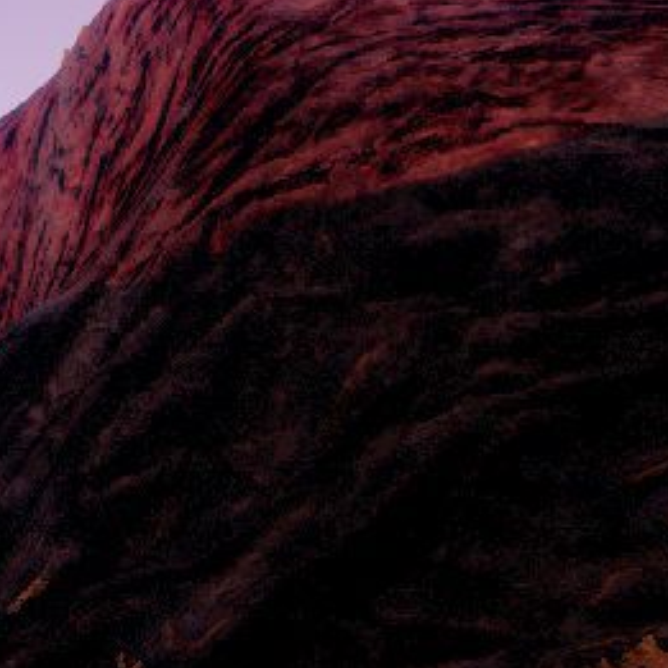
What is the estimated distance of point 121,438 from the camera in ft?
14.4

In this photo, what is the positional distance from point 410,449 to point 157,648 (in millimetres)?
1281

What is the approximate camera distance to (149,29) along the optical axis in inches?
425

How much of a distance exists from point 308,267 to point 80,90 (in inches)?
332

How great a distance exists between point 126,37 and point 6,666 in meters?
9.68

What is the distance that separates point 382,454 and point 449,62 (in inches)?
131

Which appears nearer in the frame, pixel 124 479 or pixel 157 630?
pixel 157 630

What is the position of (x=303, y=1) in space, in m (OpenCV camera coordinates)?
(-0.36, -3.02, 8.05)

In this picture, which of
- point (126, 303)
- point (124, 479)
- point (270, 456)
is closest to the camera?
point (270, 456)

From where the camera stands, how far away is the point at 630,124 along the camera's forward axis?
190 inches

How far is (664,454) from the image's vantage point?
2.81 meters

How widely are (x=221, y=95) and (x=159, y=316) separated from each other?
3.07m

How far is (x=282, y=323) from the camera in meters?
4.42

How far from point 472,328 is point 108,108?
27.0ft

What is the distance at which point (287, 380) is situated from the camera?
13.5 ft

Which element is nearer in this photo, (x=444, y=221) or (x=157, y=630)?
(x=157, y=630)

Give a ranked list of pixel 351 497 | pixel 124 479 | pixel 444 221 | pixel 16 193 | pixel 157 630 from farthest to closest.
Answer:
pixel 16 193 → pixel 444 221 → pixel 124 479 → pixel 351 497 → pixel 157 630

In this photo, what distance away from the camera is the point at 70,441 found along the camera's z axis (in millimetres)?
4759

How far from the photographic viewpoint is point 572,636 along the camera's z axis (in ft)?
7.01

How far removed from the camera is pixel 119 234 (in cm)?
693

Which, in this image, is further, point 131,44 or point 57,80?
point 57,80

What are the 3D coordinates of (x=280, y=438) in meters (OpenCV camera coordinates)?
(-0.27, 0.50, 3.81)

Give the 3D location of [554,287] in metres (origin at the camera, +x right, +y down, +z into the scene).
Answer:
(0.96, -0.18, 4.02)
